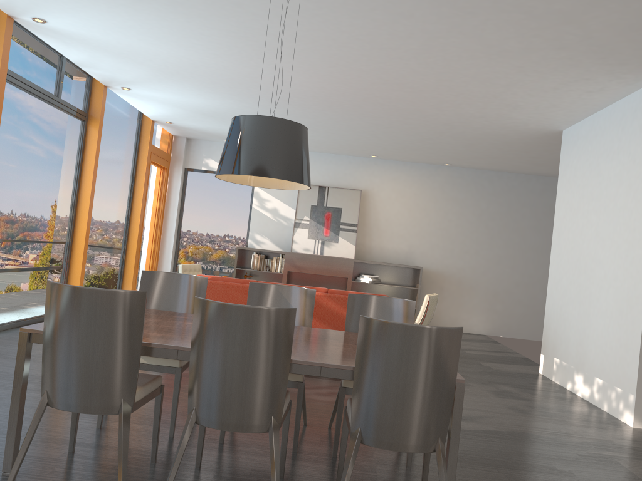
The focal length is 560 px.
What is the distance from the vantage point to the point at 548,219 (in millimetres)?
10644

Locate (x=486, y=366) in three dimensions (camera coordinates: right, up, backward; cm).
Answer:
(214, -169, -719)

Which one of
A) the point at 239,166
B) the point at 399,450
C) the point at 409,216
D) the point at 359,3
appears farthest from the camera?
the point at 409,216

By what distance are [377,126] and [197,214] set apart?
4.45 metres

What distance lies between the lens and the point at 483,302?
1063cm

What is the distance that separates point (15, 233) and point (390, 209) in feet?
21.6

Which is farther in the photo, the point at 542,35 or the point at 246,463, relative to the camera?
the point at 542,35

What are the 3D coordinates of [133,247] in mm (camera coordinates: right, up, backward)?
(-3167, -193, -9376)

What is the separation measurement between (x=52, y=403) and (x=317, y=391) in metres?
2.72

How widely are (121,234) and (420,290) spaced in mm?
5236

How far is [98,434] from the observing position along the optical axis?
3332 millimetres

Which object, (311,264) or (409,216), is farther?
(409,216)

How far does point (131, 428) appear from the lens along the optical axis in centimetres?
350

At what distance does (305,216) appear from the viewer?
1052 cm

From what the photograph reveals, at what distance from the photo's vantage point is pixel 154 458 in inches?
118

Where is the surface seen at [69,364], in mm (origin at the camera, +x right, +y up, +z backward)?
(-1131, -578, -2499)

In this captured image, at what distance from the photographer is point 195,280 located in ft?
13.1

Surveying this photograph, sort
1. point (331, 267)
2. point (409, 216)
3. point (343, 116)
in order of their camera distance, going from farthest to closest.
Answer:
point (409, 216)
point (331, 267)
point (343, 116)

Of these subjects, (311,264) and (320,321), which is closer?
(320,321)

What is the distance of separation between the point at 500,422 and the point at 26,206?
544 centimetres

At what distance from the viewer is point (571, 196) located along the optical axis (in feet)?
22.1

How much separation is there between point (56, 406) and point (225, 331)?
88cm

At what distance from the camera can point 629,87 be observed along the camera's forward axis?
538 centimetres
